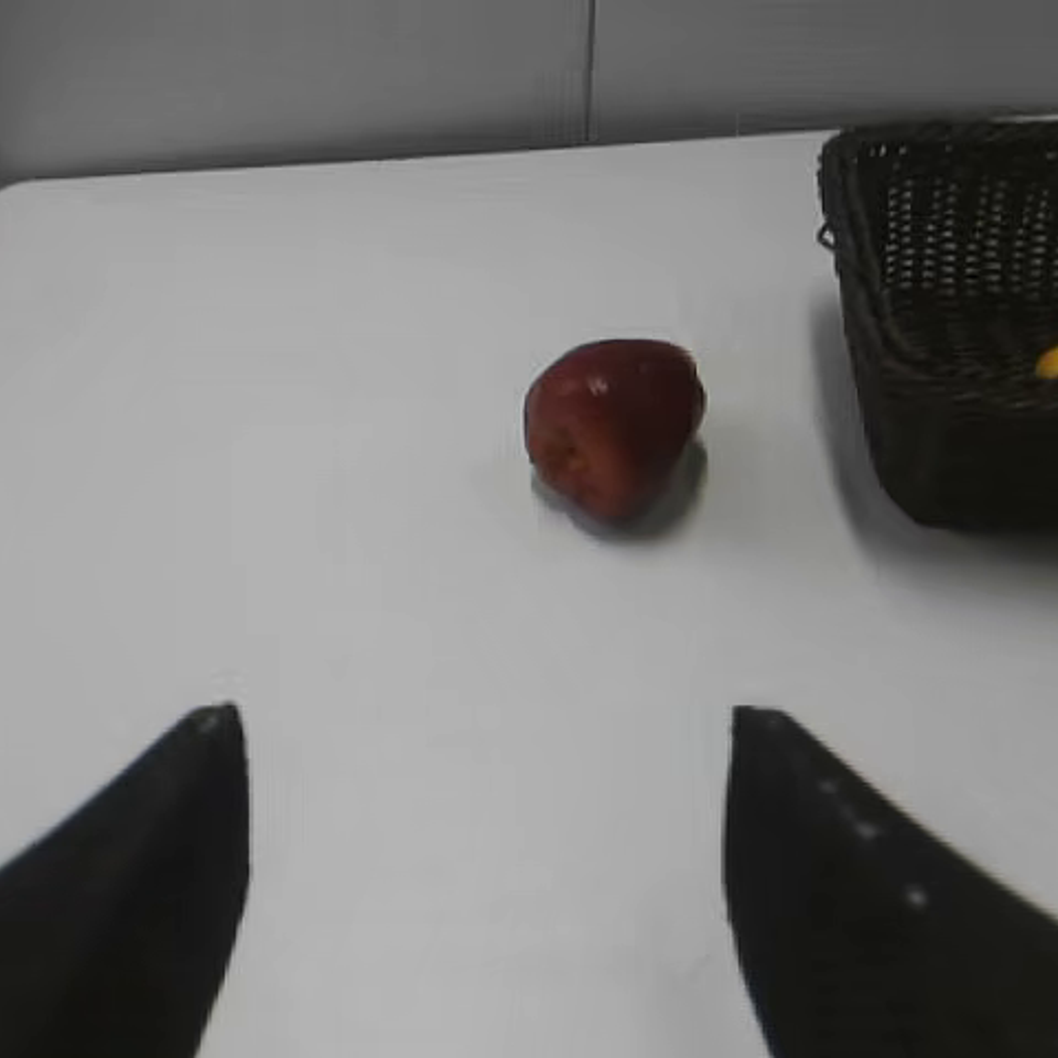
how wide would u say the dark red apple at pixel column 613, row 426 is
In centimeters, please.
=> About 6.7 cm.
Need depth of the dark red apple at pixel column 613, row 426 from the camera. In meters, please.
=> About 0.426 m.
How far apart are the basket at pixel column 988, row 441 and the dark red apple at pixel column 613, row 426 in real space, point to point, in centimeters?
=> About 13.8 cm.
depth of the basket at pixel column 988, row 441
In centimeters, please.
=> About 40.5 cm.
